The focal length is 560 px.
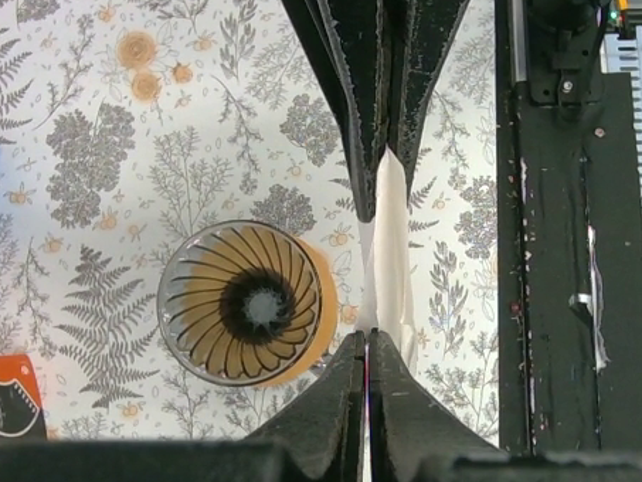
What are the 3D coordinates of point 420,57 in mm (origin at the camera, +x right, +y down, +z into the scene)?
(22, -41, 124)

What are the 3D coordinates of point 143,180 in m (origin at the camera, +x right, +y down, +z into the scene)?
(-0.173, -0.059, 0.568)

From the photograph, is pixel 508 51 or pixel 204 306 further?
pixel 508 51

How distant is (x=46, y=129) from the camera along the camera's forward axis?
589 mm

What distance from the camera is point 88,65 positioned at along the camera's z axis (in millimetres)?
596

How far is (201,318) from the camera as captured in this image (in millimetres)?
400

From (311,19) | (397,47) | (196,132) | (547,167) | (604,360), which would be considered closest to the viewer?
(397,47)

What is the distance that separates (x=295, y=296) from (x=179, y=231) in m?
0.195

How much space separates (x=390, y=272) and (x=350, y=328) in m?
0.372

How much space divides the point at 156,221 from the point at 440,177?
27.9 centimetres

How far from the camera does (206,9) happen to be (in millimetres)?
593

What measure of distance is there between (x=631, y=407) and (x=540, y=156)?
0.248m

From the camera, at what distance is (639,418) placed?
1.534 feet

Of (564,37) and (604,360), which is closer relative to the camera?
(604,360)

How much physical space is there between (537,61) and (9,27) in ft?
1.771

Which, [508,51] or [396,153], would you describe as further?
[508,51]

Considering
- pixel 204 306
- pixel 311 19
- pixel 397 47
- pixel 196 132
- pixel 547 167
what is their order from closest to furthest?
pixel 397 47, pixel 311 19, pixel 204 306, pixel 547 167, pixel 196 132

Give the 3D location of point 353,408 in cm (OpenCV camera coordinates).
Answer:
(0.6, 2.9, 9.3)

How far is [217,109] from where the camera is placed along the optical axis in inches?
22.51

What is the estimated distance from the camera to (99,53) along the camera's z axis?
0.597 meters

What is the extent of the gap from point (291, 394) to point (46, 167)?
0.333 m

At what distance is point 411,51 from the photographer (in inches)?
4.85

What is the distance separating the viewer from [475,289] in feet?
1.674
